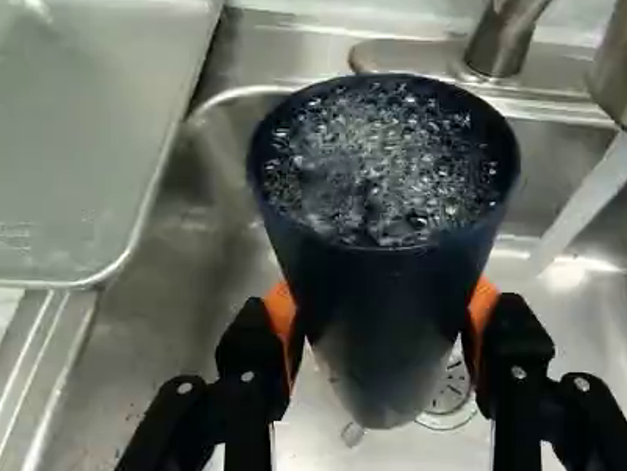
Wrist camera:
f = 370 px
1. Let me check the distance from the surface at (36, 138) to the surface at (127, 13).
15.7 cm
2. Let me check the distance from the surface at (7, 85) to the surface at (89, 43).
7.6 cm
3. Let me check the distance from the surface at (571, 25) to the surface at (574, 135).
13.2 cm
